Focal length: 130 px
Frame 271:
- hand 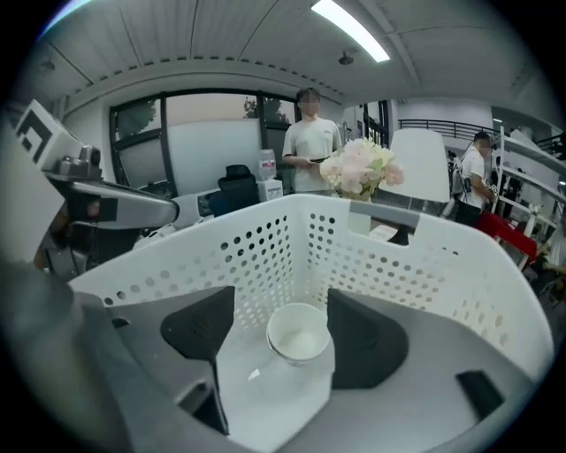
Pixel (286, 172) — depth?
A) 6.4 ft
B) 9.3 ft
B
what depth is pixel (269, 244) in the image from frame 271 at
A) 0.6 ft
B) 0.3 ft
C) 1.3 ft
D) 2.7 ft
A
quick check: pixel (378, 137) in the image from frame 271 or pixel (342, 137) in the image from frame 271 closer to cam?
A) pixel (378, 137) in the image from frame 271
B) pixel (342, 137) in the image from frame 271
B
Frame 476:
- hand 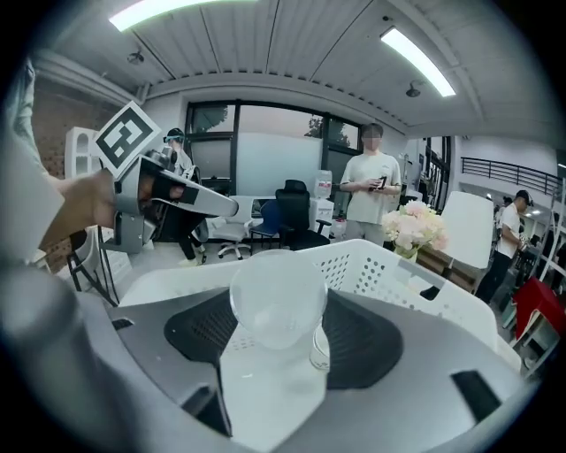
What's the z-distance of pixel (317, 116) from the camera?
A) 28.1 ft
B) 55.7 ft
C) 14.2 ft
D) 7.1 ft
D
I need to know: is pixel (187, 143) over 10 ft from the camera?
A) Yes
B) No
B
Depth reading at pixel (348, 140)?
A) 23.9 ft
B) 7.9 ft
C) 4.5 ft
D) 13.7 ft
B
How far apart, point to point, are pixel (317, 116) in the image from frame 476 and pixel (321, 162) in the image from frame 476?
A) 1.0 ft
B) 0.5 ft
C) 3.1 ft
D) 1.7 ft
C
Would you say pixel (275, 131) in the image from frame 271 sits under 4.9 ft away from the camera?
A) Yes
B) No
B
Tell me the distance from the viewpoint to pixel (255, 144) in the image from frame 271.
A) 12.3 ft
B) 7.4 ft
B
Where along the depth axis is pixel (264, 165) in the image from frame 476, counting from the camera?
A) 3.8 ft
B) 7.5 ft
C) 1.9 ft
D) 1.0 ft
B
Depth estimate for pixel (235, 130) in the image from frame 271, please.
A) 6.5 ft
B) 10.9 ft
A
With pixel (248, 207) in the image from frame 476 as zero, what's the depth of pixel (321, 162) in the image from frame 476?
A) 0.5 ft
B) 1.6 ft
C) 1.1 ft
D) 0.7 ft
B
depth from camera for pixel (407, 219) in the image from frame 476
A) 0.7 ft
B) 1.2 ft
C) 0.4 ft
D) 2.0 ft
A
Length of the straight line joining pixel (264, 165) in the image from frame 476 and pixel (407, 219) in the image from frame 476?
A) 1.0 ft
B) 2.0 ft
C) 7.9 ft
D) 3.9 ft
C
